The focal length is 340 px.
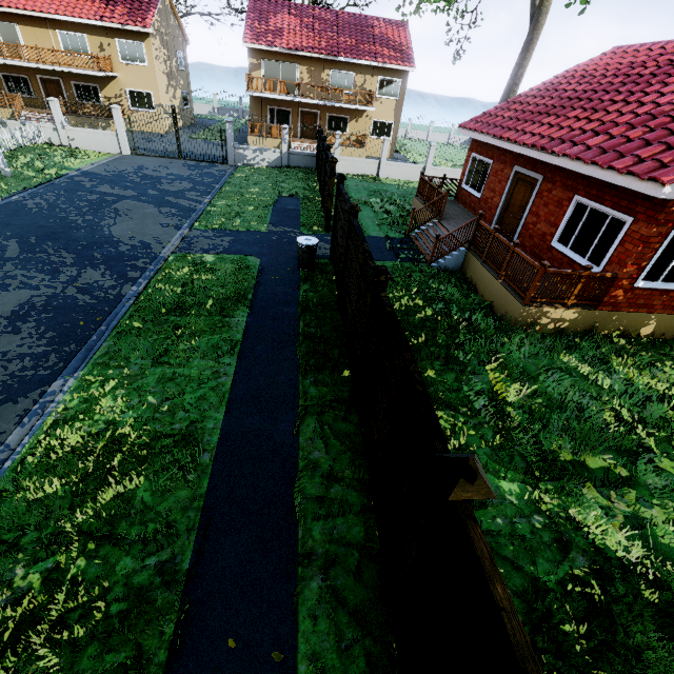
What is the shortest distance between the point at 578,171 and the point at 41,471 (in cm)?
1230

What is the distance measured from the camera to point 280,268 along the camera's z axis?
1033 cm

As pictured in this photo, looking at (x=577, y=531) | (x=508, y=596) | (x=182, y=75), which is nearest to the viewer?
(x=508, y=596)

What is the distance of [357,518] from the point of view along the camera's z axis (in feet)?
14.8

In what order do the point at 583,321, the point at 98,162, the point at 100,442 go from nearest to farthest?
1. the point at 100,442
2. the point at 583,321
3. the point at 98,162

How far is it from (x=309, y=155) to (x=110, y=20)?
18304 millimetres

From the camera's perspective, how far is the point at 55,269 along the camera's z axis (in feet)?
29.8

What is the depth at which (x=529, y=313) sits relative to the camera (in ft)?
27.2

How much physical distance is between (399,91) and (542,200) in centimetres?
2459

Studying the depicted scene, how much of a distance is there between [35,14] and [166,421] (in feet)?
116

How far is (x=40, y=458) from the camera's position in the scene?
15.9 ft

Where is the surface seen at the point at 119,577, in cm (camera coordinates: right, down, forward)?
(-243, 269, 377)

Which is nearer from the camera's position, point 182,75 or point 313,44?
point 313,44

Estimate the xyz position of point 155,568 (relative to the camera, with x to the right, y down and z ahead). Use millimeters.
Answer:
(-2085, 2653, 3867)

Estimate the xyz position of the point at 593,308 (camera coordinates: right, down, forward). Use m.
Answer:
(6.44, -0.73, 8.46)

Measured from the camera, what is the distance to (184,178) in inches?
703

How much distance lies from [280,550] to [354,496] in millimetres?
1179

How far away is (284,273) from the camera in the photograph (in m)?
10.1

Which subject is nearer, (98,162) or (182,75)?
(98,162)

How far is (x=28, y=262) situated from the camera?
9.18 meters

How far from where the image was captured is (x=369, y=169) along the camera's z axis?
22.7 meters

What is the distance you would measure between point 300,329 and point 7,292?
701 centimetres

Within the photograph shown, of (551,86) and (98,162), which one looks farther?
(98,162)
